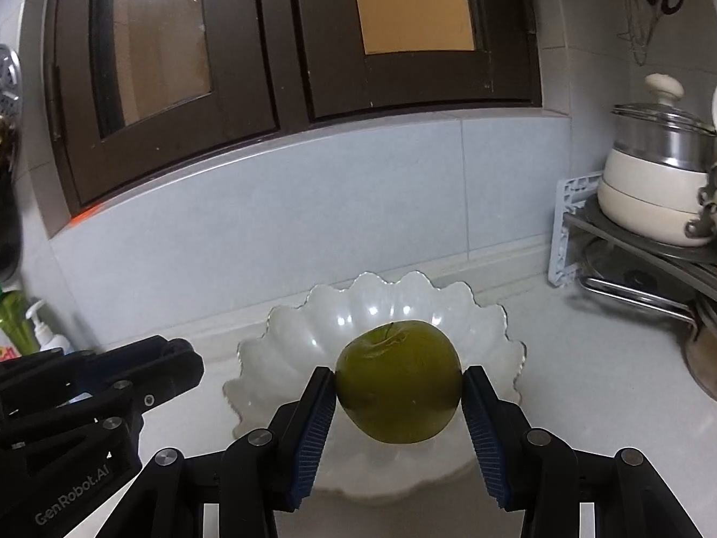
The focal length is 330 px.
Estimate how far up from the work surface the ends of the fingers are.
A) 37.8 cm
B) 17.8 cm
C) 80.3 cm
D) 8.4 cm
B) 17.8 cm
